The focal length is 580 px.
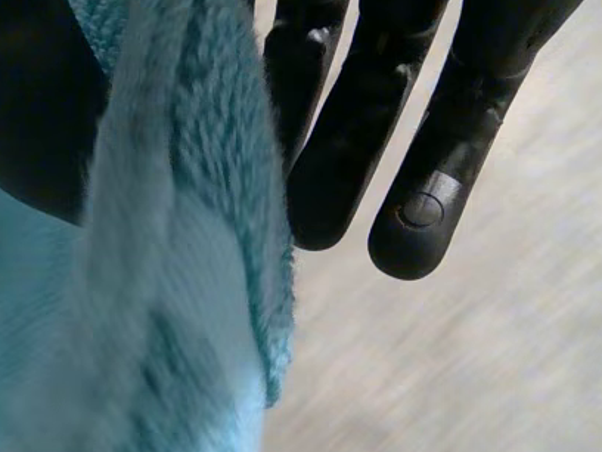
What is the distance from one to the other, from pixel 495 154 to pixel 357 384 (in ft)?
1.075

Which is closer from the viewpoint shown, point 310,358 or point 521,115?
point 310,358

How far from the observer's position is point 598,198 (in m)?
0.728

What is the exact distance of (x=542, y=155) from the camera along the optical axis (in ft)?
2.418

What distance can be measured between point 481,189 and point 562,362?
0.683 feet

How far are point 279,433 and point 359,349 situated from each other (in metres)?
0.119

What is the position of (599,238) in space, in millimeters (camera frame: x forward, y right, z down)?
(707, 339, 16)

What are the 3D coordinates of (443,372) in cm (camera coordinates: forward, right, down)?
(61.2, 14.5, 15.2)

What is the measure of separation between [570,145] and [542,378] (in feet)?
0.957

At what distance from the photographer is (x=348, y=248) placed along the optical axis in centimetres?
64.7

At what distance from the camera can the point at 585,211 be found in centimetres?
71.7

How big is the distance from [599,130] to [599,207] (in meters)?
0.105

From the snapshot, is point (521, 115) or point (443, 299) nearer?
point (443, 299)

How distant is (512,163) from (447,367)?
264 millimetres

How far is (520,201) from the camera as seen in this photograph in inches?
27.86

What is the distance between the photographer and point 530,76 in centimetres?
78.0

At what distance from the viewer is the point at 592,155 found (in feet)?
2.456

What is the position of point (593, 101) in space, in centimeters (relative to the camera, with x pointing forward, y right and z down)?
(78.0, 36.1, -15.3)

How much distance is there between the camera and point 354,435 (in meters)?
0.571

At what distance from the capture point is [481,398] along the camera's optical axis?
0.609m
